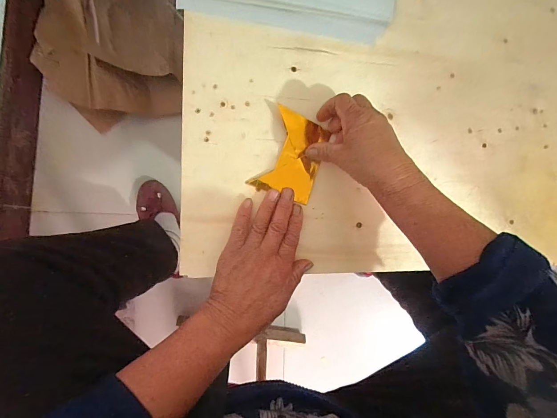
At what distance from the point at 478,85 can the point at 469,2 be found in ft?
0.404

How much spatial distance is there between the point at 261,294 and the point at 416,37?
0.390 m

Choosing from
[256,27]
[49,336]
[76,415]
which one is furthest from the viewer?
[256,27]

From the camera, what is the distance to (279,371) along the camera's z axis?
2.424 feet

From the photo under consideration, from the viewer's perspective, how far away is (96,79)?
64.1cm

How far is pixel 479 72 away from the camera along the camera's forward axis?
40.6 cm

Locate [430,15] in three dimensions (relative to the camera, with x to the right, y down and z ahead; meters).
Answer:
(0.210, -0.268, 0.403)

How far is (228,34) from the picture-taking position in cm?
35.1

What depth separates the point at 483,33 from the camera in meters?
0.416

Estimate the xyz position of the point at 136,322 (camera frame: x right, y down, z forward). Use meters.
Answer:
(-0.333, 0.266, 0.682)

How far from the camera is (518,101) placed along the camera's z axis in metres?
0.410

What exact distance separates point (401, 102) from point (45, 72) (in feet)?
2.553

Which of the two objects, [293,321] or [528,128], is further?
[293,321]

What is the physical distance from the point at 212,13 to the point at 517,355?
44.4 centimetres

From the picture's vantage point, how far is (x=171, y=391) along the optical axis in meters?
0.245

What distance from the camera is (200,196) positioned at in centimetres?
33.0

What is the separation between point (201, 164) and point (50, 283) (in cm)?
20.7

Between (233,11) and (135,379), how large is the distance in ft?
1.323

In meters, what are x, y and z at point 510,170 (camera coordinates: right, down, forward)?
(0.318, -0.052, 0.400)

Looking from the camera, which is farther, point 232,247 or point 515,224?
point 515,224

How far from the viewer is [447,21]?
40.9 cm

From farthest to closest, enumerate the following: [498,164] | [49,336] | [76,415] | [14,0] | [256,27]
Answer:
[14,0] → [498,164] → [256,27] → [49,336] → [76,415]
